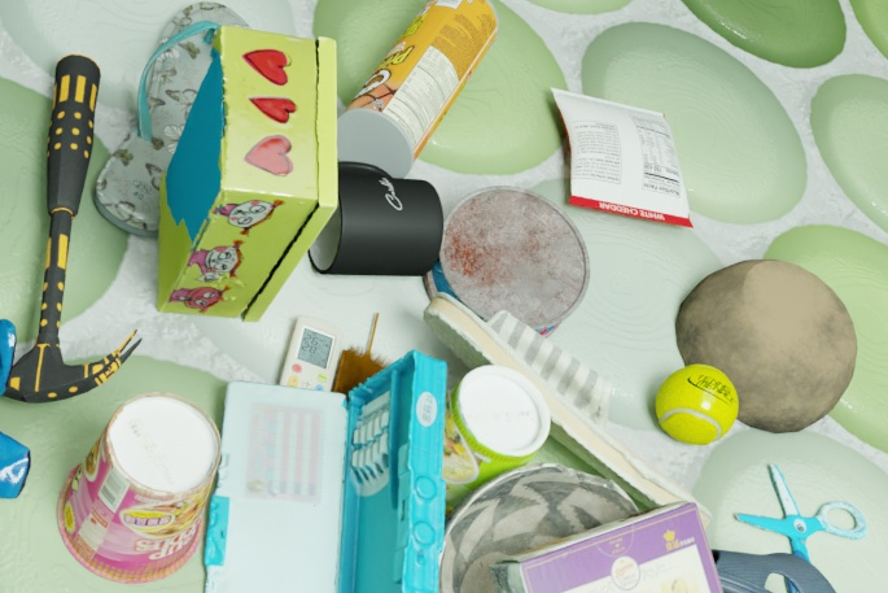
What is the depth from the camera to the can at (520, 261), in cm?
98.1
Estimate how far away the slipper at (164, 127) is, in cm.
96.8
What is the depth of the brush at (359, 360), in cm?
90.3
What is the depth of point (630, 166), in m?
1.11
